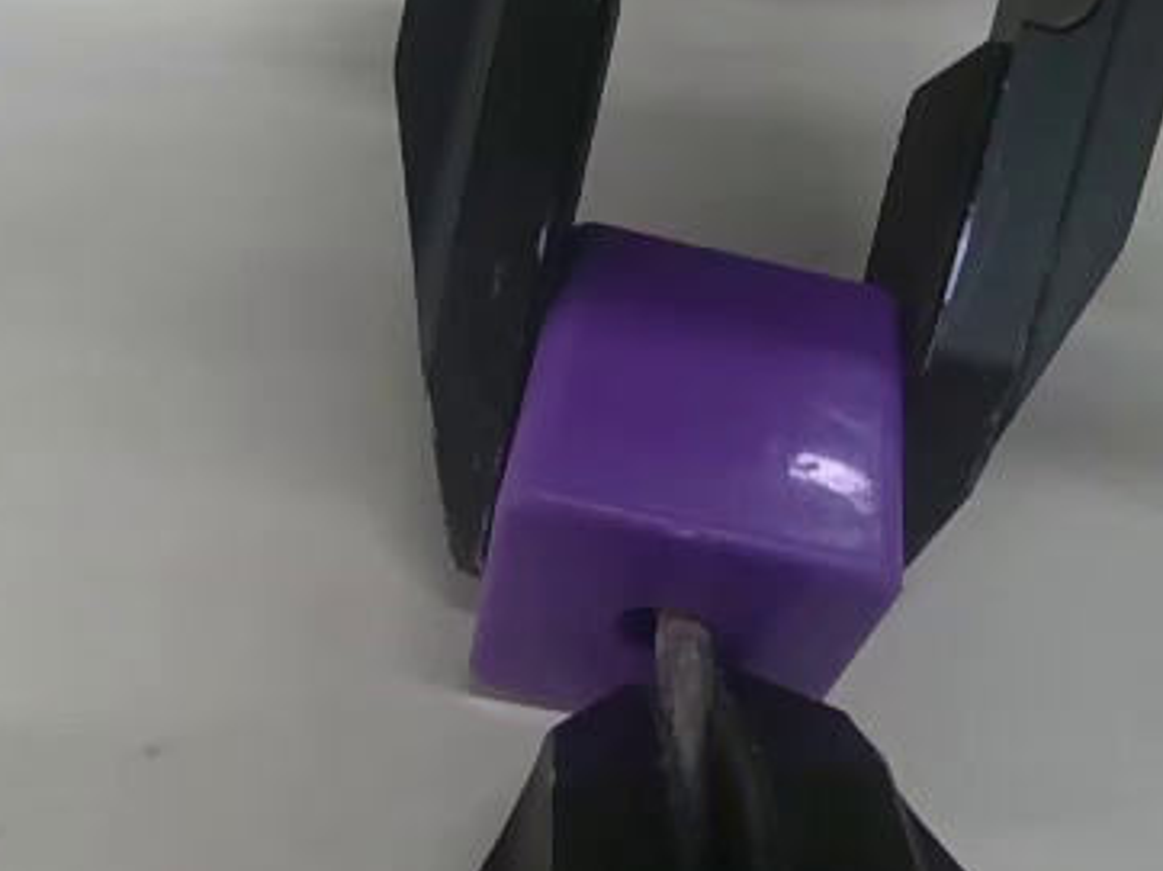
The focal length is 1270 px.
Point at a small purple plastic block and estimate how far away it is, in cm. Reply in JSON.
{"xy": [705, 464], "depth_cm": 9.4}
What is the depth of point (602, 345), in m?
0.099
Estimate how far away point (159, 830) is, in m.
0.108
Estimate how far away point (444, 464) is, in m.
0.106
